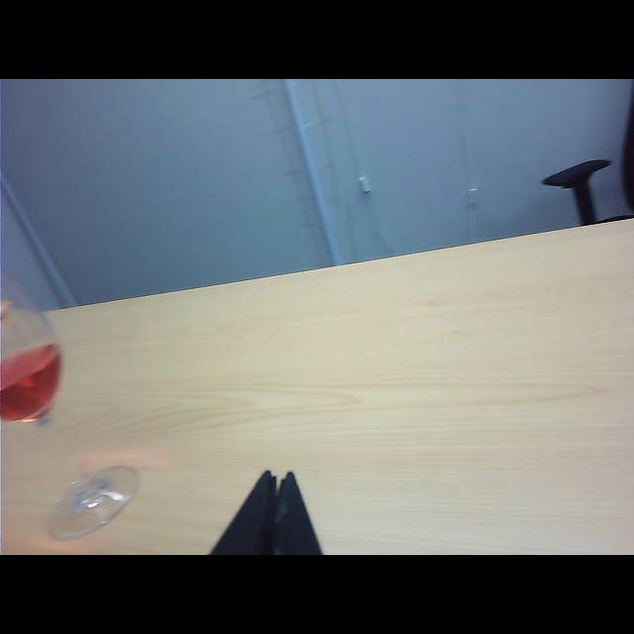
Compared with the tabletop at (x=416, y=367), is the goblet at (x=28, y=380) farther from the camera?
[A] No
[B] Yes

[A] No

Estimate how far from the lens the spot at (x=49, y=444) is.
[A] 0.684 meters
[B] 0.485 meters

[B] 0.485 meters

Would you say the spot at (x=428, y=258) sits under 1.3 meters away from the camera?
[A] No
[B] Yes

[B] Yes

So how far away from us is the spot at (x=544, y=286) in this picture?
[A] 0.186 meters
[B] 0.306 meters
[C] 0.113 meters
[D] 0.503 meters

[D] 0.503 meters

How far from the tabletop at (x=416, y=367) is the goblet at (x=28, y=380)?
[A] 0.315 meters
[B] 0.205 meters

[A] 0.315 meters

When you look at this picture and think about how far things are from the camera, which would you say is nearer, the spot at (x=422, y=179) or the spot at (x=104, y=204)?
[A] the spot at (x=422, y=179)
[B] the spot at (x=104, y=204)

[A] the spot at (x=422, y=179)

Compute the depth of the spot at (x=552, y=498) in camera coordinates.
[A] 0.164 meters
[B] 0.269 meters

[B] 0.269 meters

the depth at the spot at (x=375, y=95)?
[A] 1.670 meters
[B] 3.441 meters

[A] 1.670 meters

